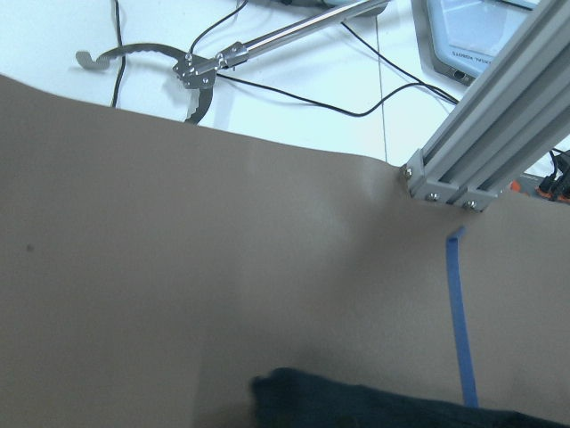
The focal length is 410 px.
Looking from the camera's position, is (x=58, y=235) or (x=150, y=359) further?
(x=58, y=235)

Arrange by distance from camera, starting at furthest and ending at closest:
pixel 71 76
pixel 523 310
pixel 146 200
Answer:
pixel 71 76 → pixel 523 310 → pixel 146 200

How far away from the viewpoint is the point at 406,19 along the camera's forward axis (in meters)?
0.667

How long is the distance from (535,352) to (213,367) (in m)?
0.222

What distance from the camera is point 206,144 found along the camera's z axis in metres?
0.316

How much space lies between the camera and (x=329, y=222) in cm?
30.5

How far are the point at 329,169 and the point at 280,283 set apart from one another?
107 millimetres

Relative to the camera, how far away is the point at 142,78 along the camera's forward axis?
48.0 cm

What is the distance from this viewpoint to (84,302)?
0.239 metres

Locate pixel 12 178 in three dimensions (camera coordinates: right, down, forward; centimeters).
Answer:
(-17.7, -2.4, 26.7)

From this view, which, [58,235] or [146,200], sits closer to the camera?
[58,235]

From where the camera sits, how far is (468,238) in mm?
326

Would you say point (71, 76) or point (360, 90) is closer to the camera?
point (71, 76)

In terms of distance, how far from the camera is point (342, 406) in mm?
241

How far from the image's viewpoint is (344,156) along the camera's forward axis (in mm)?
339

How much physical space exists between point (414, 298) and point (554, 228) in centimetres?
16.1

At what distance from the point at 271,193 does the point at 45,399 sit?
0.605ft

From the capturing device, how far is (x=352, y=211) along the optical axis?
1.031 feet

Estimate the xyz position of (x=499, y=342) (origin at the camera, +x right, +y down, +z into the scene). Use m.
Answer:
(0.148, 0.087, 0.286)

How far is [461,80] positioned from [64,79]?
516mm

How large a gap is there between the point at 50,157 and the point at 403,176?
0.867 feet

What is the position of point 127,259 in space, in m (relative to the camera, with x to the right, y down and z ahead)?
(-0.098, 0.027, 0.257)

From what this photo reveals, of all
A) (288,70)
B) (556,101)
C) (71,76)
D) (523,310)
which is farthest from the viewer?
(288,70)
